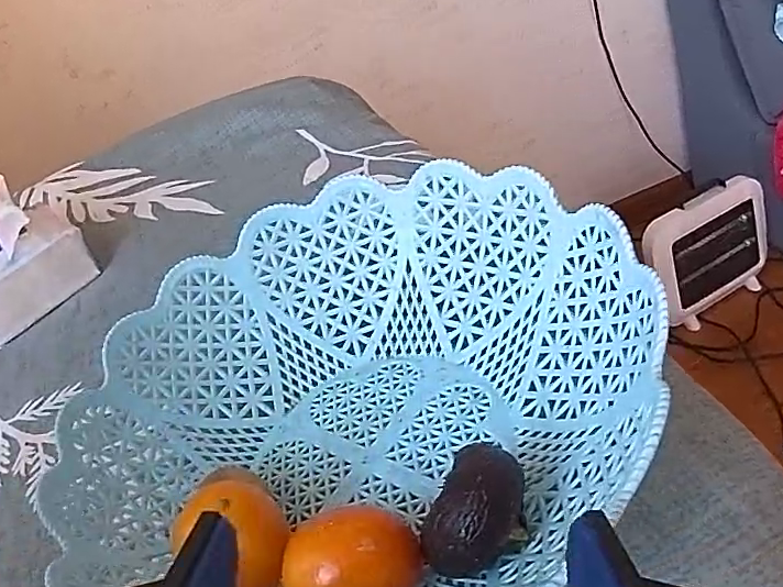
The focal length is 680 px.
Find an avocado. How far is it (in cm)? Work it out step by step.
Position in the image: (473, 520)
Edge pixels: (452, 577), (510, 454)
Size in pixels = sqrt((510 - 452)^2 + (577 - 454)^2) = 136 px
Physical size ≈ 3.8 cm
Distance from the camera = focal length * physical size / size in pixels = 680 * 3.8 / 136 = 19.0 cm
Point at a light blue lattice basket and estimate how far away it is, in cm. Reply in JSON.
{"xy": [376, 327], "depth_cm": 28.5}
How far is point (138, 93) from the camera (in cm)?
108.6
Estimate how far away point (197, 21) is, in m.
1.056
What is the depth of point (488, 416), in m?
0.240
